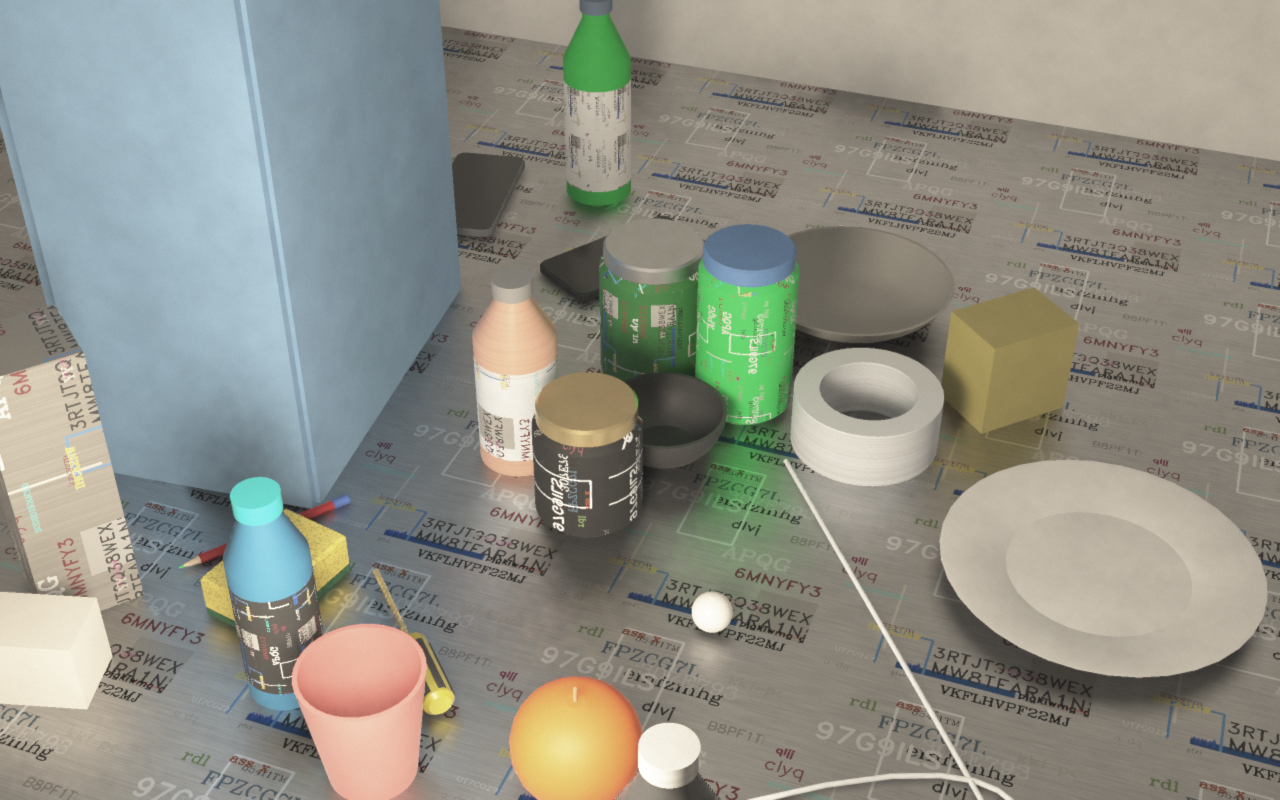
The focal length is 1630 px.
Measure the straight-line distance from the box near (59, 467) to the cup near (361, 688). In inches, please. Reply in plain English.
Roughly 9.7 inches in a straight line.
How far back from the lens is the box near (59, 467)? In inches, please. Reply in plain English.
That's 41.6 inches.
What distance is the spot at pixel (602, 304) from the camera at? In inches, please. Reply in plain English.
It's 51.8 inches away.
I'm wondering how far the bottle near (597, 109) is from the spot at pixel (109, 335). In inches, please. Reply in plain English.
I'd say 21.2 inches.
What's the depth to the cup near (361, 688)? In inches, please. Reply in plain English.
I'd say 40.3 inches.
